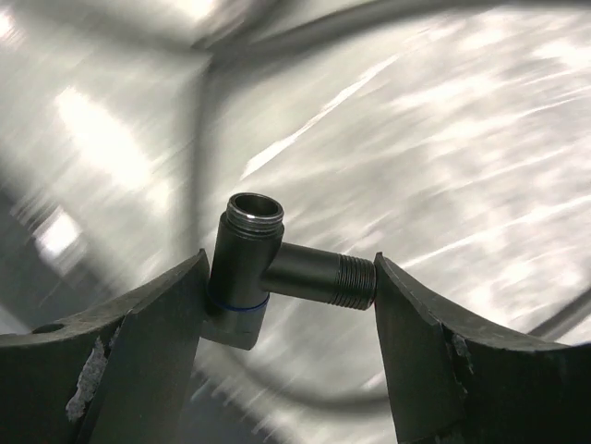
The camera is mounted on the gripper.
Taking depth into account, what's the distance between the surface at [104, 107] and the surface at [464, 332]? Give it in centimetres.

Roughly 20.9 cm in a straight line.

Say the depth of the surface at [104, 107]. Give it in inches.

It's roughly 7.9 in from the lens.

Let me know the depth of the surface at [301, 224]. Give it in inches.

Around 9.2 in.

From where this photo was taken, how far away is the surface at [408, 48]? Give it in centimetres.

I'd say 22.7 cm.

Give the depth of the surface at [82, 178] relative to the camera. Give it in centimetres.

I'd say 20.5 cm.

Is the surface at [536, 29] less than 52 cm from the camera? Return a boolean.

True

